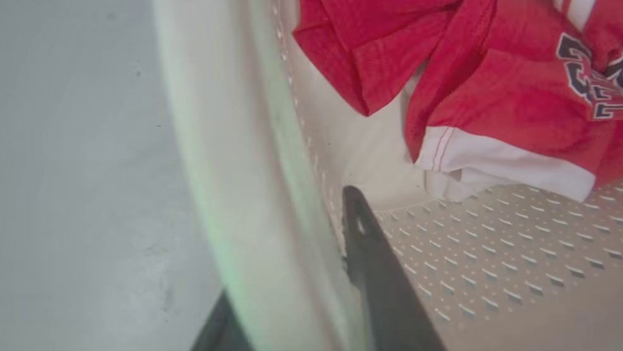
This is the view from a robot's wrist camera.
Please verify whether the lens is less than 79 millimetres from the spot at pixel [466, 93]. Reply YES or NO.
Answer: NO
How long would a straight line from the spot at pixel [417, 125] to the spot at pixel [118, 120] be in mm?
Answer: Looks like 206 millimetres.
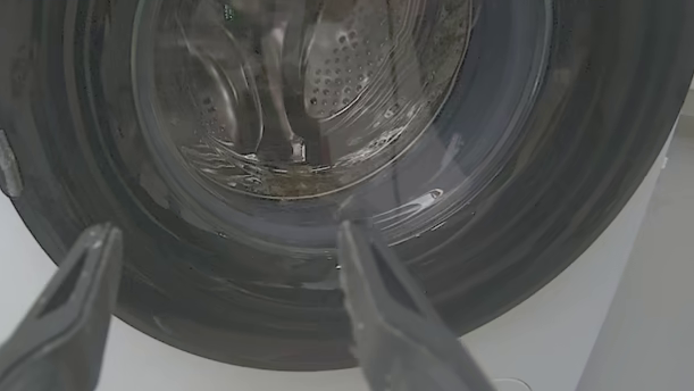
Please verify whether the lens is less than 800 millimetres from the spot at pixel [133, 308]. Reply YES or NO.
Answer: YES
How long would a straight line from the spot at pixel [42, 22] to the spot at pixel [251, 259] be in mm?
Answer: Looks like 237 millimetres.
